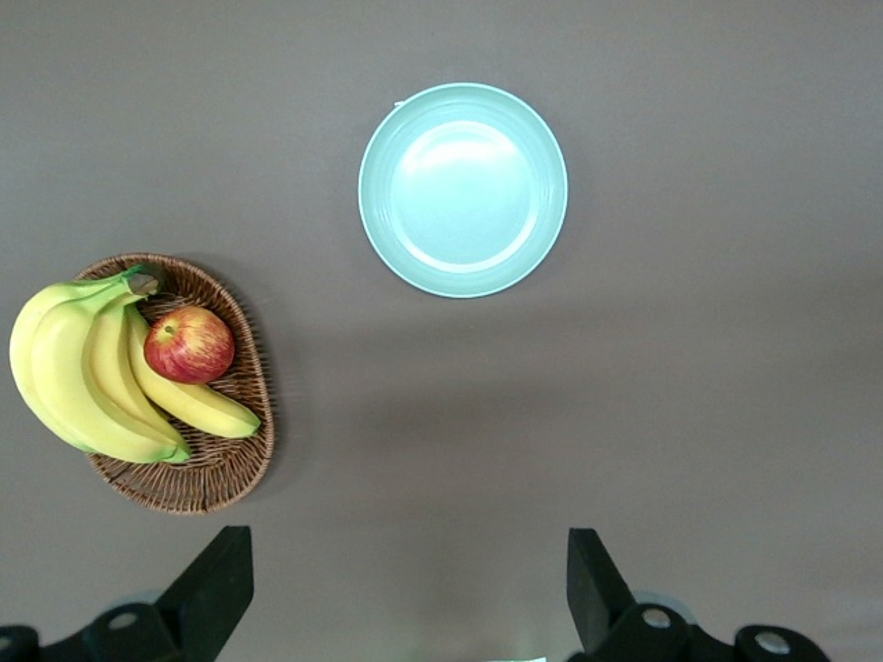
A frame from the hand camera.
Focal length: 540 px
Question: Hey, how wide's the plate at <461, 189> in cm?
Answer: approximately 19.8 centimeters

